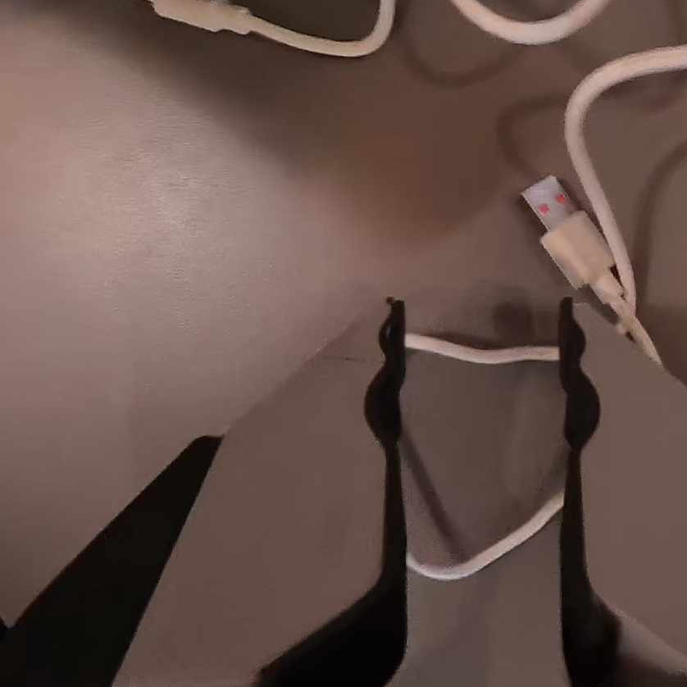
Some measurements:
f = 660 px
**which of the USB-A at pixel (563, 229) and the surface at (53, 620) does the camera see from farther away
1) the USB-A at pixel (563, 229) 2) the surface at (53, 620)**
1

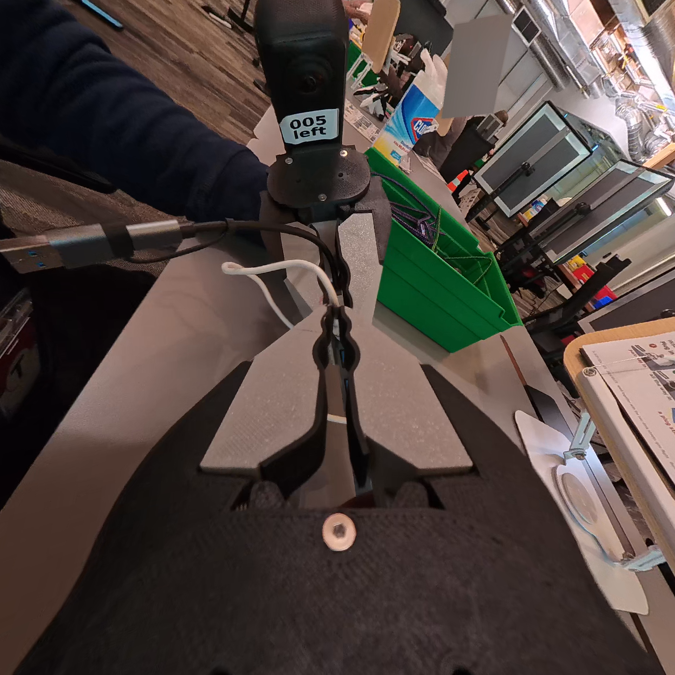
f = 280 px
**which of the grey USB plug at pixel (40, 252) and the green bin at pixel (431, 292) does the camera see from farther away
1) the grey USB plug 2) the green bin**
2

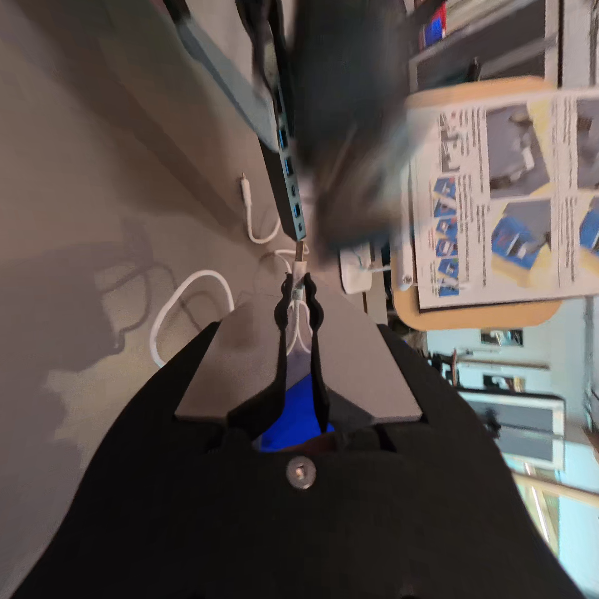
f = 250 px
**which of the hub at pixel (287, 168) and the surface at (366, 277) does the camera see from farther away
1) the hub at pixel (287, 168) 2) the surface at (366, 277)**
2

